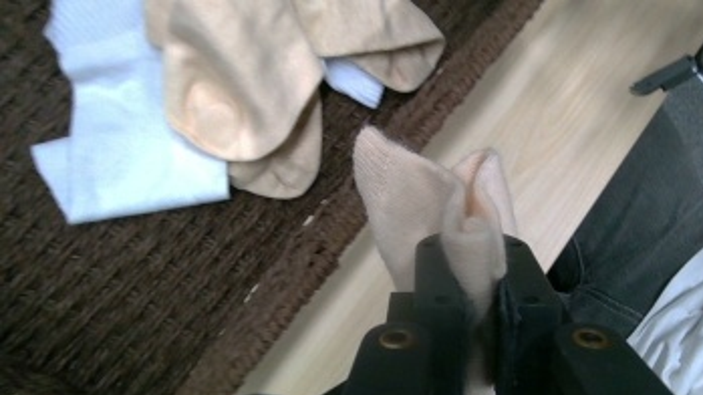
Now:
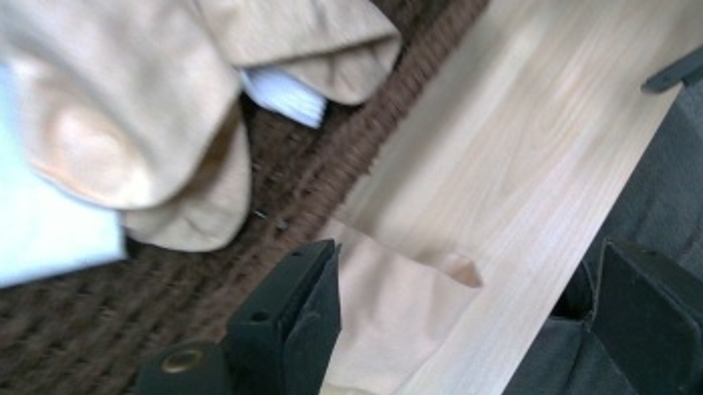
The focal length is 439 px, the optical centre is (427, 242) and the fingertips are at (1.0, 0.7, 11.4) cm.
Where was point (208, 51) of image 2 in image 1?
[303, 44]
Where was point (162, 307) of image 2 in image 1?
[249, 240]
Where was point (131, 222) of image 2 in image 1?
[234, 172]
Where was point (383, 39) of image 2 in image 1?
[432, 42]
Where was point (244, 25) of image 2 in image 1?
[327, 25]
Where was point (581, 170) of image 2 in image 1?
[579, 158]
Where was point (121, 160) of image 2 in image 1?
[235, 123]
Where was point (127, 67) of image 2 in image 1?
[253, 54]
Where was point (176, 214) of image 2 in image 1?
[266, 168]
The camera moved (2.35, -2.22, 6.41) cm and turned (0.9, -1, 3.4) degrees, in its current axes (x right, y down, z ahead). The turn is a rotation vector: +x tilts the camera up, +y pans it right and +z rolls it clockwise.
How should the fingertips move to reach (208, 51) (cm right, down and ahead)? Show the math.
Same point in image 1: (303, 44)
Lens distortion: small
Without the rotation = (303, 44) rotated by (-0.9, 1, -3.4) degrees = (301, 61)
Shift in x = 301 - 208 = 93 px
Pixels from centre = 301 - 427 = -126 px
Depth = (focal length * move right - pixels from centre * move ahead) / shift = (439 * 2.35 - (-126) * 6.41) / 93 = (1031.65 - (-807.66)) / 93 = 1839.31 / 93 = 19.8 cm
Right of the camera = (x - centre x) * depth / focal length = (208 - 427) * 19.8 / 439 = -9.9 cm
Down from the camera = (y - centre y) * depth / focal length = (51 - 242) * 19.8 / 439 = -8.6 cm
From the fingertips = (right, down, depth) - fingertips = (-9.9, -8.6, 19.8) - (1.0, 0.7, 11.4) = (-10.9, -9.3, 8.4) cm
Between the fingers? no
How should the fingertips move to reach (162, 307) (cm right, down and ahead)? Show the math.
Same point in image 1: (249, 240)
Lens distortion: small
Without the rotation = (249, 240) rotated by (-0.9, 1, -3.4) degrees = (258, 257)
Shift in x = 258 - 162 = 96 px
Pixels from centre = 258 - 427 = -169 px
Depth = (focal length * move right - pixels from centre * move ahead) / shift = (439 * 2.35 - (-169) * 6.41) / 96 = (1031.65 - (-1083.29)) / 96 = 2114.94 / 96 = 22.0 cm
Right of the camera = (x - centre x) * depth / focal length = (162 - 427) * 22.0 / 439 = -13.3 cm
Down from the camera = (y - centre y) * depth / focal length = (307 - 242) * 22.0 / 439 = 3.3 cm
From the fingertips = (right, down, depth) - fingertips = (-13.3, 3.3, 22.0) - (1.0, 0.7, 11.4) = (-14.3, 2.6, 10.6) cm
Between the fingers? no
